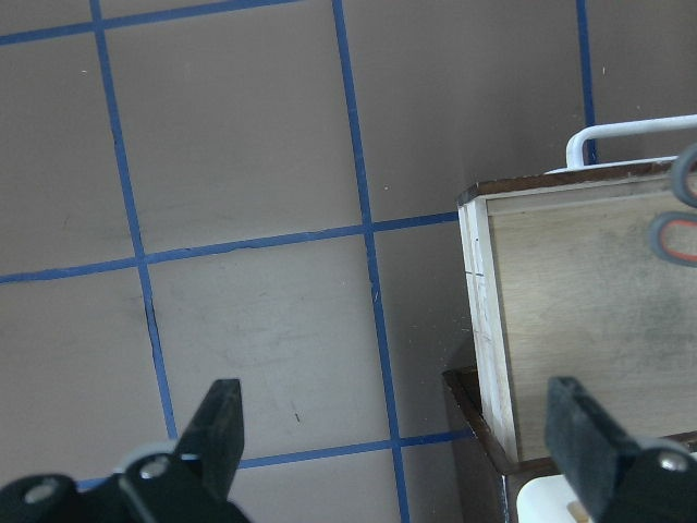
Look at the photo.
1. My fingers vs the handle at (x=676, y=122): how far apart, left to right?
223 millimeters to the right.
2. Is the gripper going to be short of the handle at (x=676, y=122) even after moving 100 millimeters in the direction it points?
Yep.
3. Before grasping, in my camera's picture, do I need to go up or down to point straight at the handle at (x=676, y=122)?
Up.
